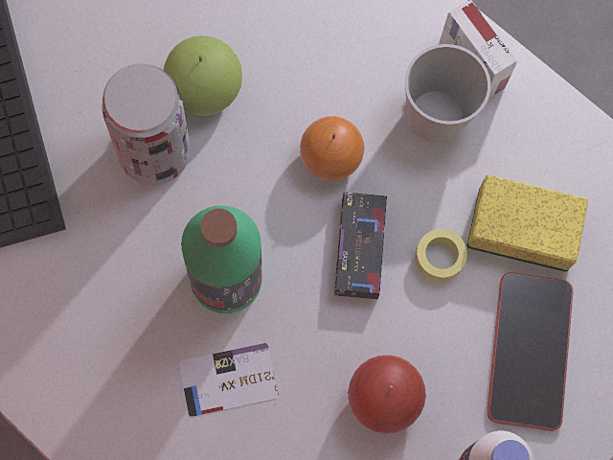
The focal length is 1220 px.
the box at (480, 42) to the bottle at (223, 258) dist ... 35.0 centimeters.
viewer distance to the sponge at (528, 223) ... 116.5 centimeters.
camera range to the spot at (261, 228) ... 119.6 centimeters.
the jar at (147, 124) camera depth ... 107.1 centimeters.
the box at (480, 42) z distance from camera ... 118.5 centimeters.
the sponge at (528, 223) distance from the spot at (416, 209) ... 11.2 centimeters.
